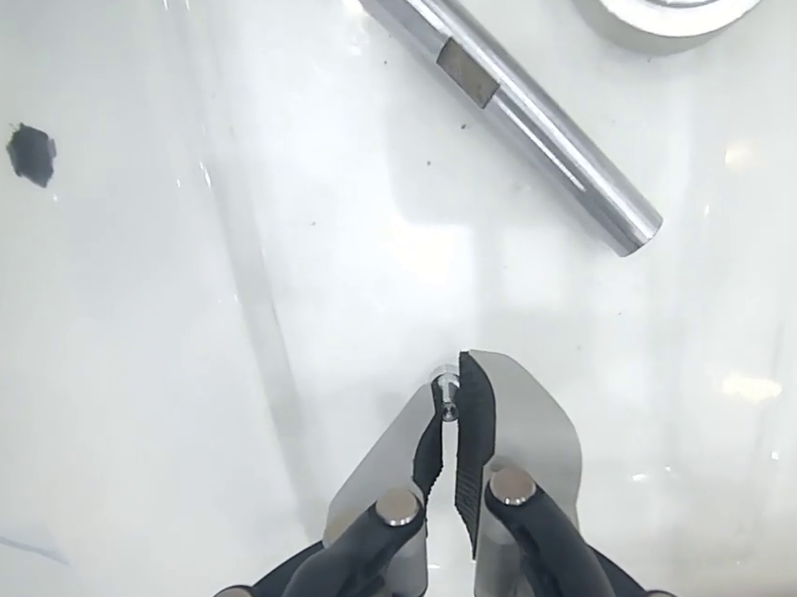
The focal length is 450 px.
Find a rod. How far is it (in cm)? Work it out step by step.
Location: (523, 121)
Edge pixels: (432, 61), (474, 17)
Apparent span = √((474 − 432)² + (61 − 17)²) = 61 px
True span ≈ 1.5 cm
Distance = focal length × true span ÷ apparent span = 450 × 1.5 ÷ 61 = 11.1 cm
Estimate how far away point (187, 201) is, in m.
0.132
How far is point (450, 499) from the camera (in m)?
0.172
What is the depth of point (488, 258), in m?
0.136
